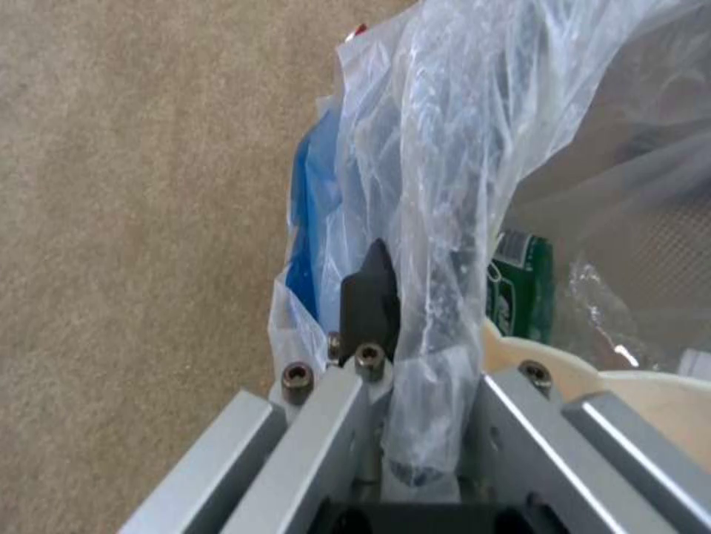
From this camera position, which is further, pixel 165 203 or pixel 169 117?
pixel 169 117

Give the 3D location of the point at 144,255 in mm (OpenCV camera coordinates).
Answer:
(-219, -11, 375)

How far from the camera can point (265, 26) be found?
0.509 m

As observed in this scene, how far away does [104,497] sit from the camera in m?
0.303

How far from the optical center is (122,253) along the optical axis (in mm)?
371

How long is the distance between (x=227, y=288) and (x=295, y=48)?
0.281 m

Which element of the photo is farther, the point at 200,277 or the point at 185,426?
the point at 200,277

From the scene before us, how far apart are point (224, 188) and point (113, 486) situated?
24.4 cm

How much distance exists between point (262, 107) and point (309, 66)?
0.085 meters

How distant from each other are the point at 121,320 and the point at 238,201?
149mm

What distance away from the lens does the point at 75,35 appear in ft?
1.486

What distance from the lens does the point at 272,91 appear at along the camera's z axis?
476 mm

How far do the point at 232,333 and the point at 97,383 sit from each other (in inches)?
4.79

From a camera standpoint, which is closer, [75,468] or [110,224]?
[75,468]

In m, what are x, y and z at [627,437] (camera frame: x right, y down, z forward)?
(0.054, 0.025, 0.071)

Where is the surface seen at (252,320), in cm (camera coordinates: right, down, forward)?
(-10.6, 3.9, 37.3)

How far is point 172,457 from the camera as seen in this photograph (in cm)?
32.1

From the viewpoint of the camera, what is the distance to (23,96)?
0.413 m

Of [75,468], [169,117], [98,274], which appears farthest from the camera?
[169,117]

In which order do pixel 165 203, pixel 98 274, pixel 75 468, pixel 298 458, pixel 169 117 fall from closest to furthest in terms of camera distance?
pixel 298 458, pixel 75 468, pixel 98 274, pixel 165 203, pixel 169 117

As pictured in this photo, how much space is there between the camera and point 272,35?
50.5 centimetres

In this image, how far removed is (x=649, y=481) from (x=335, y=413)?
60 millimetres

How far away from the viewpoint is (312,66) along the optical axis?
1.639ft
